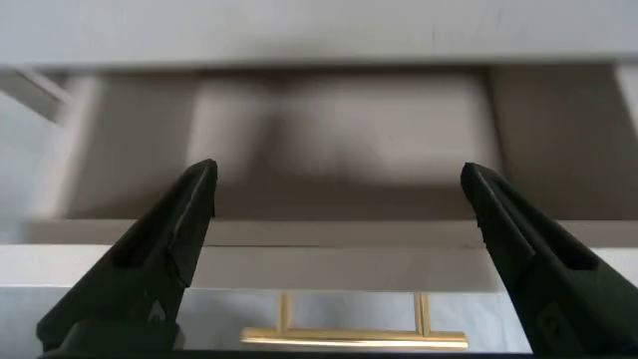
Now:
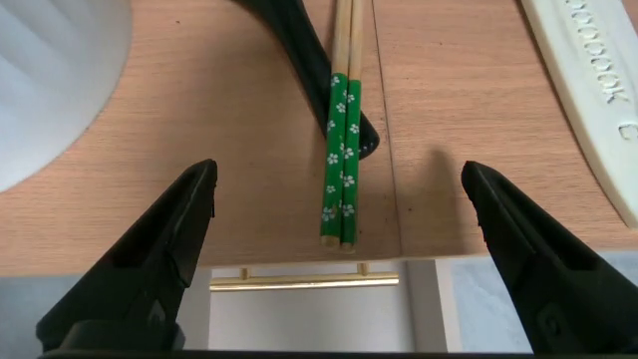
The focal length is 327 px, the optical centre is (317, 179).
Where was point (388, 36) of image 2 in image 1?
out of view
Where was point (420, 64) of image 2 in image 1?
out of view
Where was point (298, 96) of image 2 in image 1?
out of view
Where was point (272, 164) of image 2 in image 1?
out of view
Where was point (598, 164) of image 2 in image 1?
out of view
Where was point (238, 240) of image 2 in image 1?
out of view
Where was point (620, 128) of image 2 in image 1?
out of view
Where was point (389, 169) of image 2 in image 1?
out of view
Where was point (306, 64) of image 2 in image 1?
out of view
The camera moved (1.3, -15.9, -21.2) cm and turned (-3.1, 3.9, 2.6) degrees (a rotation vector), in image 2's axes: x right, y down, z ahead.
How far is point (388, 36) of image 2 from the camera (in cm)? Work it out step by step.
Same point in image 1: out of view, so can't triangulate
Estimated depth ~ 20.3 cm
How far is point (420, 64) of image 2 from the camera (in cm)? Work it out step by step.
Same point in image 1: out of view, so can't triangulate
Estimated depth ~ 19.5 cm
